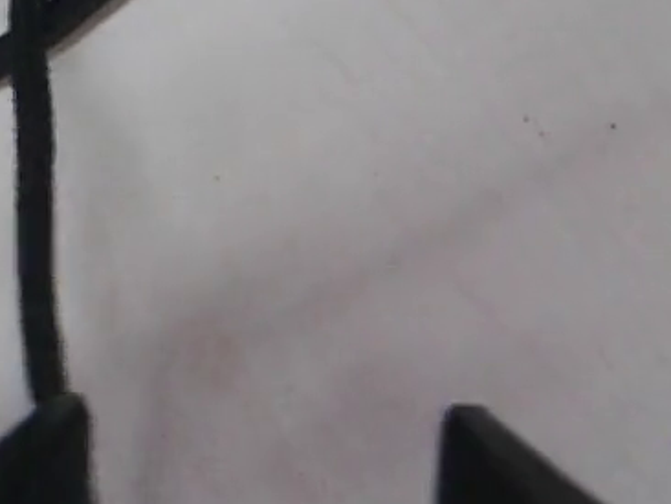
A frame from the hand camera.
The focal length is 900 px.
1. Give me the depth of the surface at (417, 336).
[A] 9.2 cm
[B] 18.5 cm
B
2. Give the depth of the surface at (501, 0) relative to the camera.
[A] 56.1 cm
[B] 31.2 cm
[C] 17.3 cm
C
3. Measure the surface at (65, 486) to the surface at (105, 149), straight line.
[A] 49.4 cm
[B] 14.7 cm
[C] 8.0 cm
[D] 26.9 cm
C
4. How far away from the viewer does the surface at (310, 431) sit?
[A] 35.8 cm
[B] 18.6 cm
B
5. In this image, which is closer: the surface at (105, 149) or the surface at (65, 486)?
[A] the surface at (105, 149)
[B] the surface at (65, 486)
B
6. Tell me the distance from the viewpoint to the surface at (314, 281).
[A] 8.8 cm
[B] 17.9 cm
[C] 36.4 cm
B
